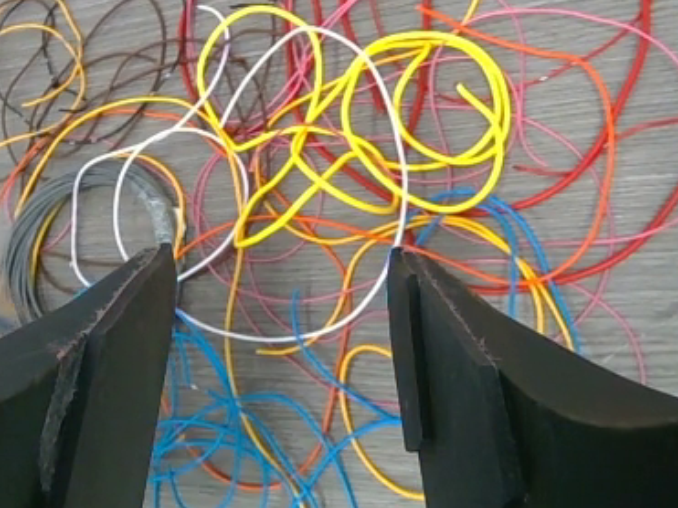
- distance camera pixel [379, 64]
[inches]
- The depth is 13.4 in.
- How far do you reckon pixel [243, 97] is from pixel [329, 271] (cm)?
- The distance is about 10.3 cm.
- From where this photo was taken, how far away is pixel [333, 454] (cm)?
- Approximately 32.2 cm.
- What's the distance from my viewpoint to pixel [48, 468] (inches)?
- The depth is 3.1 in.
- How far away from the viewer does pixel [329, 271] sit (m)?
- Estimated at 0.339 m.
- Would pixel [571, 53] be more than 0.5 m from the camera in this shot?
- no
